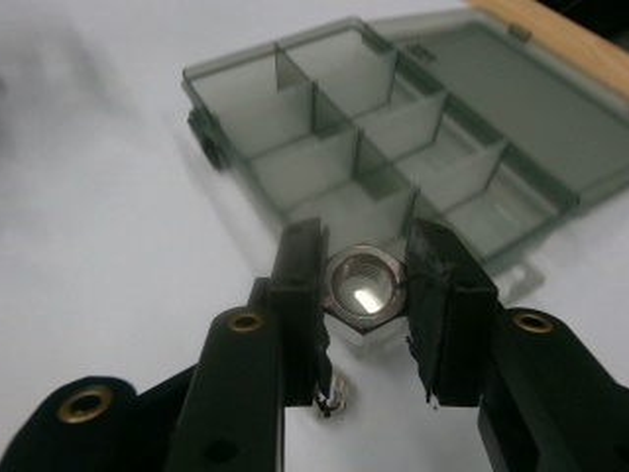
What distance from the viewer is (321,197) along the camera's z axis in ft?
0.83

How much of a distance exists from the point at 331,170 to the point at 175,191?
0.310 feet

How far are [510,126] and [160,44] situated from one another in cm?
27.7

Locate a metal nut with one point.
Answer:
(360, 288)

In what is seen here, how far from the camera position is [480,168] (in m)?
0.23

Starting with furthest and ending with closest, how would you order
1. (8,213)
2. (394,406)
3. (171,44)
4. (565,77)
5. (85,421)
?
(171,44) → (565,77) → (8,213) → (394,406) → (85,421)

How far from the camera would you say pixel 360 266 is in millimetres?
101

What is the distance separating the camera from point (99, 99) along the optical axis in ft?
1.01

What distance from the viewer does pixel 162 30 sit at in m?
0.36

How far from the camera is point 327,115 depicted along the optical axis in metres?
0.26

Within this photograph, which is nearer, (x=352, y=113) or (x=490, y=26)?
(x=352, y=113)

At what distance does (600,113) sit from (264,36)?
0.861ft

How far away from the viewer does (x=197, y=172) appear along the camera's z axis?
0.877 ft

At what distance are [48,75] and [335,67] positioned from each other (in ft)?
0.71

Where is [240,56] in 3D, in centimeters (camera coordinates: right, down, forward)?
(-4.6, -11.4, 27.1)

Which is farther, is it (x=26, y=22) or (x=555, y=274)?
(x=26, y=22)

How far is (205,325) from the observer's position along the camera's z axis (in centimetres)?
21.0

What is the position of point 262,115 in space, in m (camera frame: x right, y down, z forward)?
(-0.030, -0.071, 0.251)
